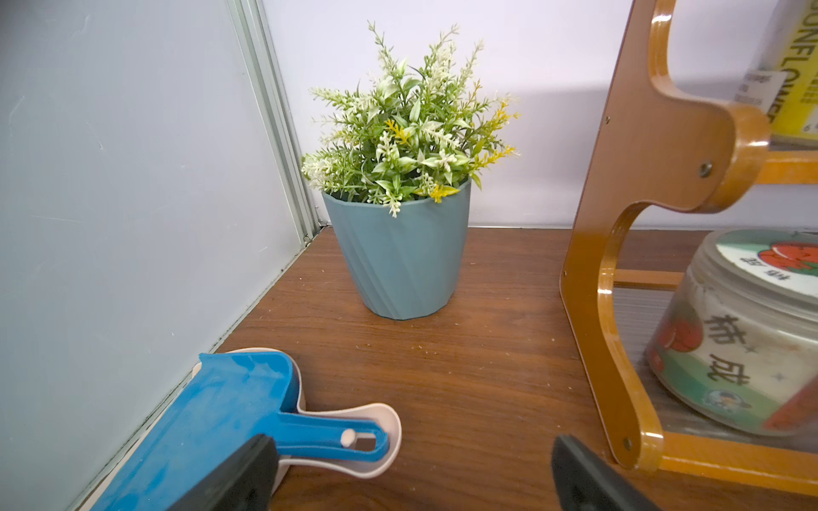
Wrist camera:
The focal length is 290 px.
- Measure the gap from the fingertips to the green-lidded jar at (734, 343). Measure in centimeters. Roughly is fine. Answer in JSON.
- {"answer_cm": 19}
